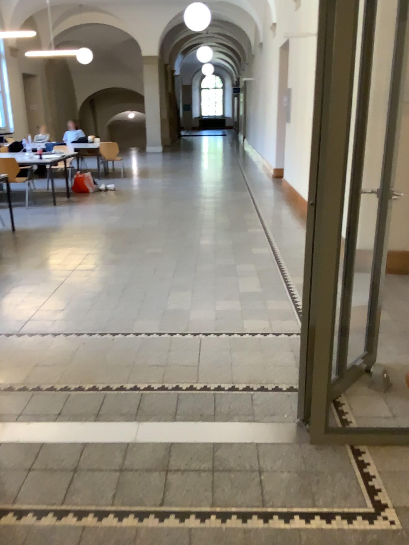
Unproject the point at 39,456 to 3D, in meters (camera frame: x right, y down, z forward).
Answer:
(-0.75, 0.83, 2.25)

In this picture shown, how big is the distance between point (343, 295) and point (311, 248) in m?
0.27

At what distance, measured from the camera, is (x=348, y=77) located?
74.6 inches

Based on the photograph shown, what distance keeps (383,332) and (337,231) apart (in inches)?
38.7

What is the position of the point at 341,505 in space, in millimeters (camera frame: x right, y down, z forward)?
(538, 915, 1958)

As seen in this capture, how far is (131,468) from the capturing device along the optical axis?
2.17 meters

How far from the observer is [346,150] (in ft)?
6.37

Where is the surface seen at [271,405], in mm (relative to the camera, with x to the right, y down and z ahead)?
(351, 696, 2610)

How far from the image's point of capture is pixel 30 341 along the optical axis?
3.36 m

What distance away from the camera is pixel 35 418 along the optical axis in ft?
8.25

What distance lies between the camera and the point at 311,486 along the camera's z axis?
2054mm

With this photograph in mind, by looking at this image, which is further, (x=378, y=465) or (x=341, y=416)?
(x=341, y=416)

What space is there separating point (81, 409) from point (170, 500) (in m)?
0.81

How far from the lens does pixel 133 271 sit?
4725 mm

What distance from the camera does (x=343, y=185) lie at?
200cm

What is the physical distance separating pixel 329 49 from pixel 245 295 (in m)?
2.46

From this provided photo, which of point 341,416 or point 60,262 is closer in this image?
point 341,416

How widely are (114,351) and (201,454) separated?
117cm

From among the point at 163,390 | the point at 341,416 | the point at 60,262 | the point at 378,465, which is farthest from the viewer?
the point at 60,262

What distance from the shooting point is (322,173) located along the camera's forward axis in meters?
2.02

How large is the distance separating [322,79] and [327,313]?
99 centimetres

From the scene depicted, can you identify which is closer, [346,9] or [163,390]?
[346,9]

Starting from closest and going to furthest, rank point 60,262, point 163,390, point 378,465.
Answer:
point 378,465
point 163,390
point 60,262
